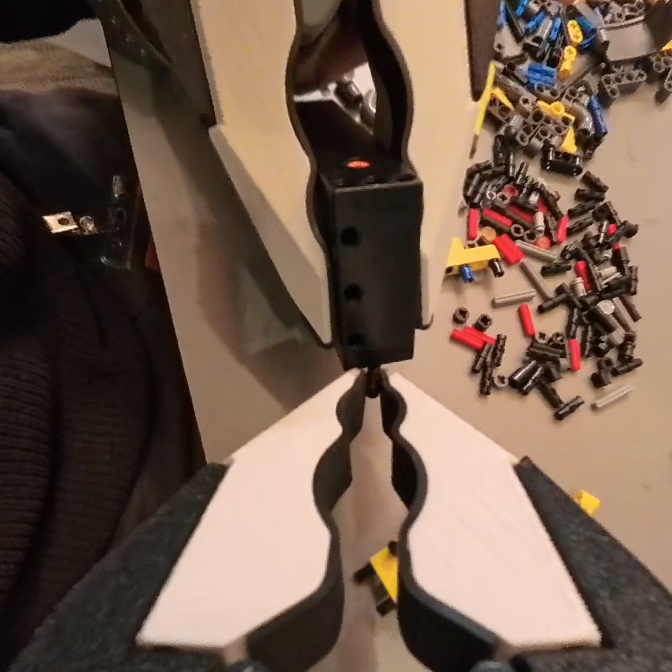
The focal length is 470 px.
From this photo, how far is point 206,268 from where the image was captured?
23.2cm

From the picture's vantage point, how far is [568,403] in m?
0.217

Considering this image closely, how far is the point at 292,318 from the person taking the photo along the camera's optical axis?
0.742 feet

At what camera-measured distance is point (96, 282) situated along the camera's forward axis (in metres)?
0.328

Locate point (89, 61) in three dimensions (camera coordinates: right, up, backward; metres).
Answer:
(-0.398, 0.433, -0.934)

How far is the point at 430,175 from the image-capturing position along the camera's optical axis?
0.470ft

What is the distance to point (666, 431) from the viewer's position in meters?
0.220

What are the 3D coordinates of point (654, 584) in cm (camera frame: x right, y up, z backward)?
(4.9, -3.8, -6.2)

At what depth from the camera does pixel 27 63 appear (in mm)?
1066

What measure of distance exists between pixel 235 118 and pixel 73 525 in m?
0.228

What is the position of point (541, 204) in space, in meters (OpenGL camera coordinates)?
(0.112, 0.066, -0.262)

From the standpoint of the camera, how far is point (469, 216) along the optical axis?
25.3 centimetres

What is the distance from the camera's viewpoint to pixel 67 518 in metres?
0.253
